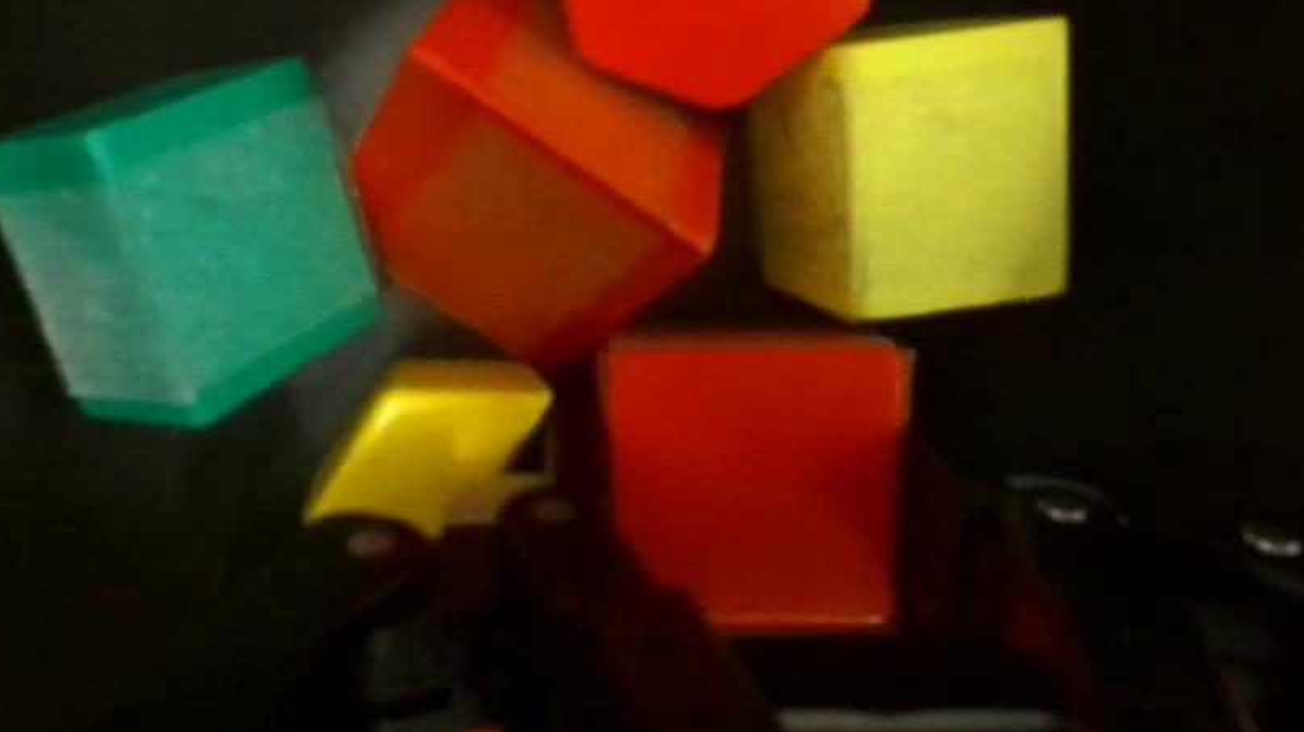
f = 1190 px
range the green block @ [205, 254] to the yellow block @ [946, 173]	8.3 cm
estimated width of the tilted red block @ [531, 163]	4.0 cm
